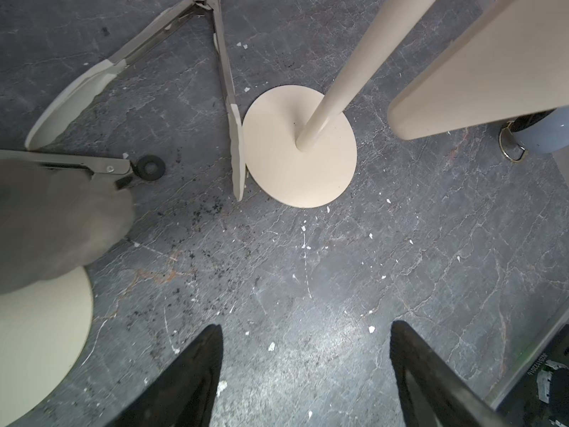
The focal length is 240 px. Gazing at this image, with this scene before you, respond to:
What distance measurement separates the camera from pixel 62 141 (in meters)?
0.22

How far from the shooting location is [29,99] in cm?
22.2

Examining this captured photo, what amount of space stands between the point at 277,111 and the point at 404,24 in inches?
6.93

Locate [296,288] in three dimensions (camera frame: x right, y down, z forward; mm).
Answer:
(14, 71, 249)

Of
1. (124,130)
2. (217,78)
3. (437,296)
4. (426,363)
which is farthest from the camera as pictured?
(437,296)

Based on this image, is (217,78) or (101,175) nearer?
(101,175)

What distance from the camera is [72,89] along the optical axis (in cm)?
20.3

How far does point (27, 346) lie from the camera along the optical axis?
19.7cm

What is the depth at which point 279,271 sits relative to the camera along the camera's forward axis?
248 millimetres

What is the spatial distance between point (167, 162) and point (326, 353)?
0.24 metres

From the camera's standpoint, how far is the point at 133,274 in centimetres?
22.0

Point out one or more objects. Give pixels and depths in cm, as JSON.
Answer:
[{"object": "floor", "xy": [409, 258], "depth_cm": 28.5}, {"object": "rack", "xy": [299, 177], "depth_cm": 26.4}]

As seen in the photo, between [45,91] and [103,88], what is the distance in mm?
42

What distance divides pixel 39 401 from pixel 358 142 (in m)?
0.36

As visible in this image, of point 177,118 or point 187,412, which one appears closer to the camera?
point 187,412

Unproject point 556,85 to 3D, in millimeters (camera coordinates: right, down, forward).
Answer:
(82, -36, 63)

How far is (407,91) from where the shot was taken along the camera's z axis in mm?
104

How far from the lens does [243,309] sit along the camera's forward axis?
235 millimetres
